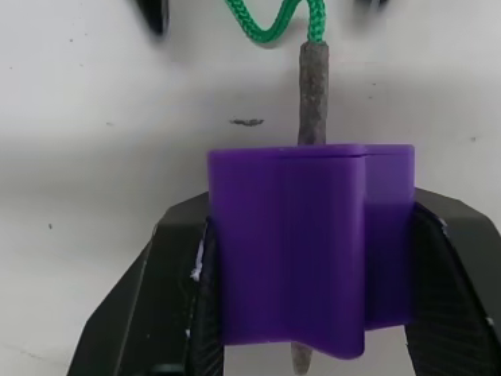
Please work out how wide the purple block near column 310, row 243 is. (Unit: m) Tell me briefly.
Answer:
Width-wise, the purple block near column 310, row 243 comes in at 0.028 metres.
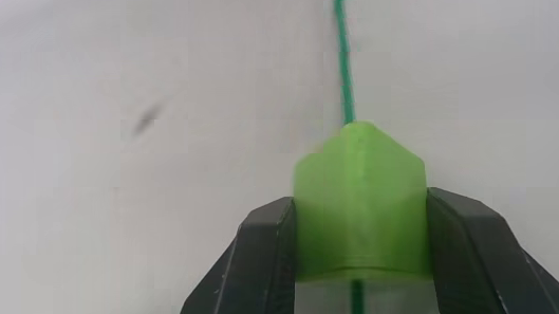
Please work out how wide the light green block near column 359, row 206 is. (Unit: m) Tell me briefly.
Answer:
Width-wise, the light green block near column 359, row 206 comes in at 0.029 metres.
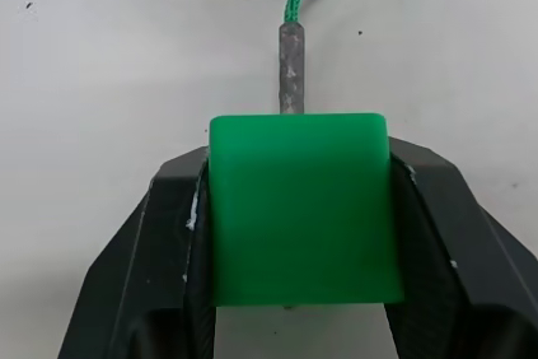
Please work out how wide the small dark green plastic cube near column 298, row 206 is. (Unit: m) Tell me briefly.
Answer:
Width-wise, the small dark green plastic cube near column 298, row 206 comes in at 0.027 metres.
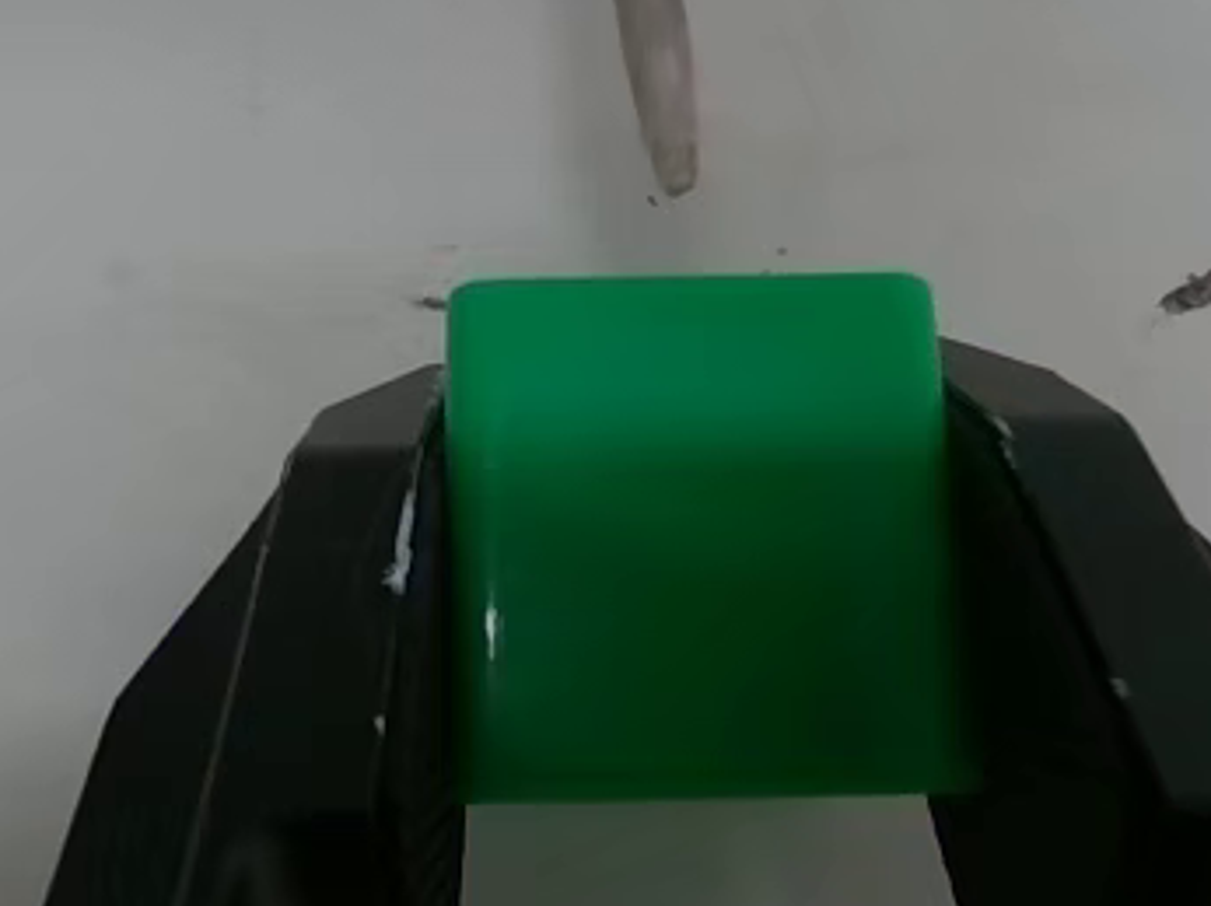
Please work out how wide the dark green block near column 694, row 526 is. (Unit: m) Tell me briefly.
Answer:
Width-wise, the dark green block near column 694, row 526 comes in at 0.027 metres.
